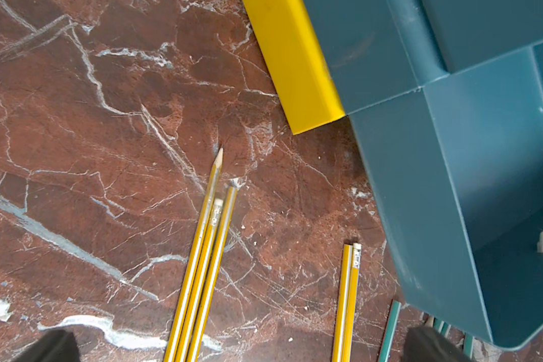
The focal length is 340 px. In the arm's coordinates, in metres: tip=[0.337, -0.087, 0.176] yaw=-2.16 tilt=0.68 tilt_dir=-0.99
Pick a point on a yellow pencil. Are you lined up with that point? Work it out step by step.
Yellow pencil: pixel (216, 166)
Going straight down, the gripper lands at: (173, 260)
Error right in the picture ≈ 0.031 m
Error up in the picture ≈ 0.065 m
Picture right, in the arm's axes = (cos(yaw), sin(yaw)) = (cos(-2.16), sin(-2.16)) = (-0.556, -0.831)
Picture up, in the arm's axes = (-sin(yaw), cos(yaw)) = (0.831, -0.556)
Move = error right × picture right + error up × picture up = 0.031 × (-0.556, -0.831) + 0.065 × (0.831, -0.556) = (0.037, -0.062) m
Goal = tip + move = (0.337, -0.087) + (0.037, -0.062) = (0.374, -0.149) m
Length of the move = √(0.037² + (-0.062)²) = 0.072 m
Lined up (within 0.02 m)? 0.072 ≥ 0.02, so no
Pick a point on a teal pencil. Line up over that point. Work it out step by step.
Teal pencil: pixel (395, 305)
Going straight down, the gripper lands at: (173, 260)
Error right in the picture ≈ 0.191 m
Error up in the picture ≈ -0.044 m
Picture right, in the arm's axes = (cos(yaw), sin(yaw)) = (cos(-2.16), sin(-2.16)) = (-0.556, -0.831)
Picture up, in the arm's axes = (-sin(yaw), cos(yaw)) = (0.831, -0.556)
Move = error right × picture right + error up × picture up = 0.191 × (-0.556, -0.831) + (-0.044) × (0.831, -0.556) = (-0.143, -0.134) m
Goal = tip + move = (0.337, -0.087) + (-0.143, -0.134) = (0.194, -0.221) m
Length of the move = √((-0.143)² + (-0.134)²) = 0.196 m
Lined up before moving (within 0.02 m)? 0.196 ≥ 0.02, so no
